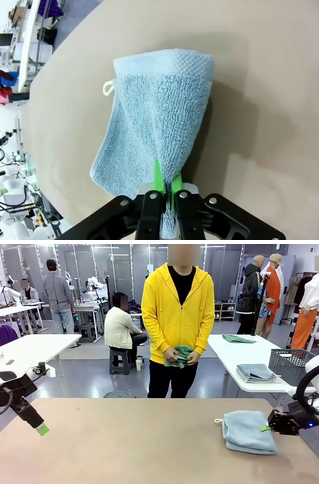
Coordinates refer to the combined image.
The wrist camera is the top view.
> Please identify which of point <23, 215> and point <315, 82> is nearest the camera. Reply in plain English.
Measured from the camera, the closer of point <23, 215> and point <315, 82> is point <315, 82>.
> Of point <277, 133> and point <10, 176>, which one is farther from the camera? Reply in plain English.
Checking point <10, 176> against point <277, 133>, the farther from the camera turns out to be point <10, 176>.
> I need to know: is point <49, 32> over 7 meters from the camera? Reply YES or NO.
NO
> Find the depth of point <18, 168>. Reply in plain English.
The z-distance from the camera to point <18, 168> is 2.1 meters.
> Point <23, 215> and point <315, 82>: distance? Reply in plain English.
Point <23, 215> and point <315, 82> sit about 3.3 meters from each other.
